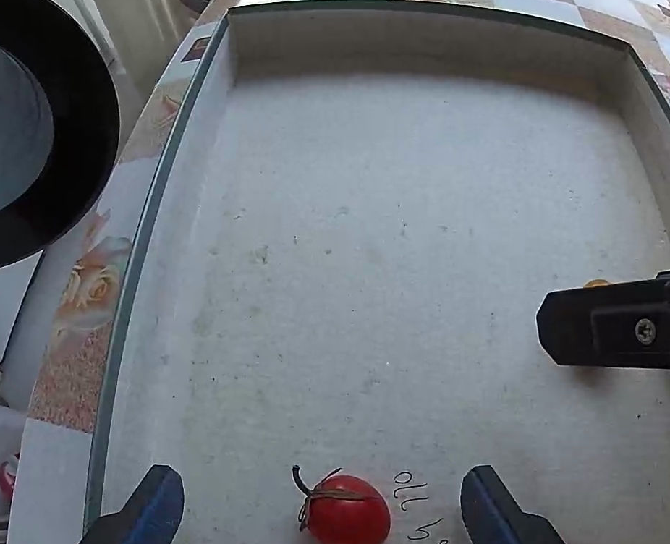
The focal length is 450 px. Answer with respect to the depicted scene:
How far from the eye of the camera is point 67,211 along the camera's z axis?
1.827 ft

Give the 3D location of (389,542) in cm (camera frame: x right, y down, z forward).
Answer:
(1.7, 7.8, 11.3)

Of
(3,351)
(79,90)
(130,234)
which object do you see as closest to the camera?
(130,234)

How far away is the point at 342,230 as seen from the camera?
0.536 feet

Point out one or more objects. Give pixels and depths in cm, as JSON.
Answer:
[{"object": "white tray", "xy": [389, 235], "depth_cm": 16.1}, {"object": "red tomato", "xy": [344, 513], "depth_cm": 10.1}]

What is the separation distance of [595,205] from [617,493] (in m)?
0.114

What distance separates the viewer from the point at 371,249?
15.9cm

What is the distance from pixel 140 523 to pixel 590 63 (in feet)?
0.887

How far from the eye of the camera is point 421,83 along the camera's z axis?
20.1cm

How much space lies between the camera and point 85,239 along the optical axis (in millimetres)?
181

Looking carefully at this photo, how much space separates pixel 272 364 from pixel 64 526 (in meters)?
0.101

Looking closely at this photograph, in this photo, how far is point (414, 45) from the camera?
0.206 meters

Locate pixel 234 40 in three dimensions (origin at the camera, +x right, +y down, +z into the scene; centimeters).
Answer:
(-4.9, -12.0, 20.3)

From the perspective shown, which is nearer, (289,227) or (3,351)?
(289,227)

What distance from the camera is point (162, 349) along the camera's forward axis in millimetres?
142

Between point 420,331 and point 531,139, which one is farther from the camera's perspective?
point 531,139

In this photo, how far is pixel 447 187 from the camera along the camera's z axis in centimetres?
17.0

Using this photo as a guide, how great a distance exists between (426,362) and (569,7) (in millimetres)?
292
